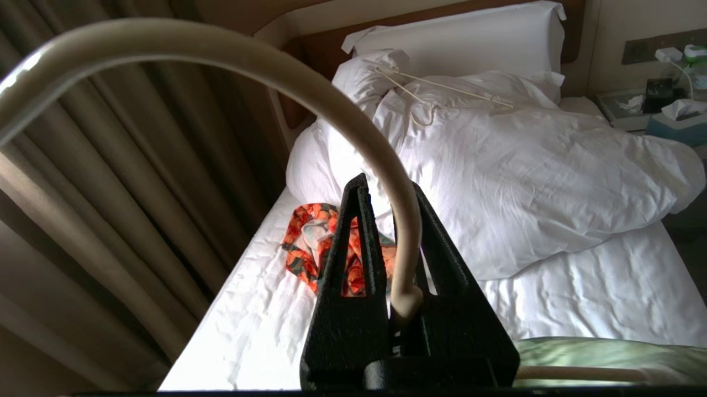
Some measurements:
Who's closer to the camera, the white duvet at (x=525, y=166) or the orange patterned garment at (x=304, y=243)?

white duvet

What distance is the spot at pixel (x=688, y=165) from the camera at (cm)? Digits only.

85.7

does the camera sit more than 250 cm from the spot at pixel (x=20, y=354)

no

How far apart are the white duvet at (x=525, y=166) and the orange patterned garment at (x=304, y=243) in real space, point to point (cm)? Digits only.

64.3

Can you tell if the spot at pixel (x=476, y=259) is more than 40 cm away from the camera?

yes

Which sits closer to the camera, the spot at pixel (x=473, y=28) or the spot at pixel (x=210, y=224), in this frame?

spot at pixel (x=473, y=28)

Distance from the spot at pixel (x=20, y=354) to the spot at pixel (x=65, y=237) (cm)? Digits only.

44.4

